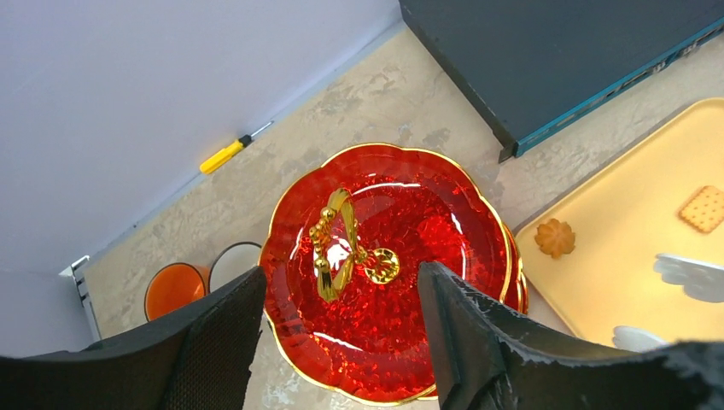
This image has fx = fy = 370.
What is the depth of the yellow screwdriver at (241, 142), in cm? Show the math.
Real span ~ 14.1 cm
Opposite edges: (202, 171), (272, 120)
Span in pixels = sqrt((272 - 202)**2 + (171 - 120)**2) = 87 px
Depth = focal length * real span / span in pixels = 370 * 14.1 / 87 = 60.0 cm
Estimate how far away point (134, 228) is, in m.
0.60
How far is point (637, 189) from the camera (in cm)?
41.7
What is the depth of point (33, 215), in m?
0.51
